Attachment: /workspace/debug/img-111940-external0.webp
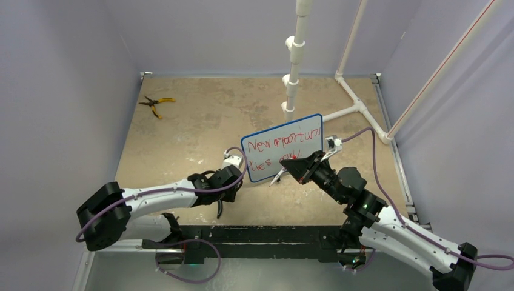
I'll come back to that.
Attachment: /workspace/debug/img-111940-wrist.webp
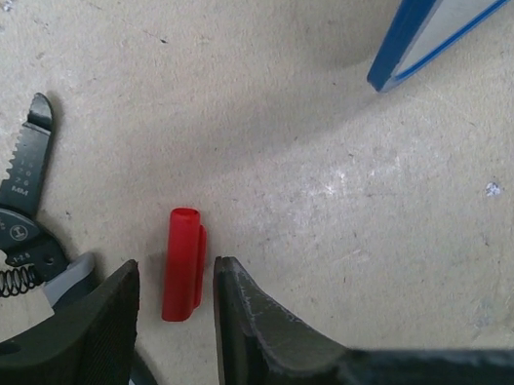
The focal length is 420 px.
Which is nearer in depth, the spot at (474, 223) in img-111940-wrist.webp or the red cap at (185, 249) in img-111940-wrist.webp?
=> the red cap at (185, 249) in img-111940-wrist.webp
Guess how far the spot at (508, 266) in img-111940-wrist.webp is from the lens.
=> approximately 18.7 cm
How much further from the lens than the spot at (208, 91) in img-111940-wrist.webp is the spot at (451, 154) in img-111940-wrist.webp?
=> approximately 2.4 cm
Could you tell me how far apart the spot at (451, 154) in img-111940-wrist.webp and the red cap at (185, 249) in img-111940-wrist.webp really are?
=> approximately 10.7 cm
